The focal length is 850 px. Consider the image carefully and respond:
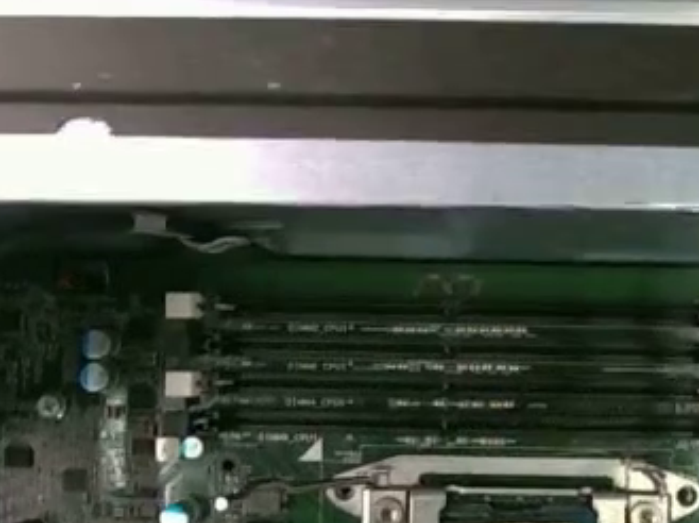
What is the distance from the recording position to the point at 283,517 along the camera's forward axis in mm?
229

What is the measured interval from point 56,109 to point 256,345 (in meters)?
0.15

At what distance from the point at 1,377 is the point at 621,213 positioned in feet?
0.66

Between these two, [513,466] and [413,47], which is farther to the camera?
[513,466]

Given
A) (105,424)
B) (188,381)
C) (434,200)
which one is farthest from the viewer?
(105,424)

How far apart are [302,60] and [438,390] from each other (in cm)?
15.4

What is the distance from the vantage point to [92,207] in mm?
92

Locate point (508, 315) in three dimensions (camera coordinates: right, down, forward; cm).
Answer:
(4.4, 1.5, 22.7)

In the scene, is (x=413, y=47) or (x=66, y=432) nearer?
(x=413, y=47)

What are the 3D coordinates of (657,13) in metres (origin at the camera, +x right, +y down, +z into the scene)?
(0.096, -0.077, 0.260)

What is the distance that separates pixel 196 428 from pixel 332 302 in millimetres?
49

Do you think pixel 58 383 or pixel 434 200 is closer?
pixel 434 200

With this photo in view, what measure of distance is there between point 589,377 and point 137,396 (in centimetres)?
12.4

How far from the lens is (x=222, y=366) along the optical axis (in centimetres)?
23.0

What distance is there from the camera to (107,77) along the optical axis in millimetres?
88

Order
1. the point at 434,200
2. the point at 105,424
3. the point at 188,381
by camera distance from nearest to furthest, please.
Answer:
1. the point at 434,200
2. the point at 188,381
3. the point at 105,424

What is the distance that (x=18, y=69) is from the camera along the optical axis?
0.09m

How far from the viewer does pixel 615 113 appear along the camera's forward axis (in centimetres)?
8.3

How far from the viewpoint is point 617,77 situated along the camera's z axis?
8.2cm

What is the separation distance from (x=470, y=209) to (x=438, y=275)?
145 mm

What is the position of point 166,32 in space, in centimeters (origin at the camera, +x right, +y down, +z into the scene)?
(-1.8, -2.2, 8.8)

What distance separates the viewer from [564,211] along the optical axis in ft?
0.28

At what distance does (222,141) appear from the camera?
0.286 ft
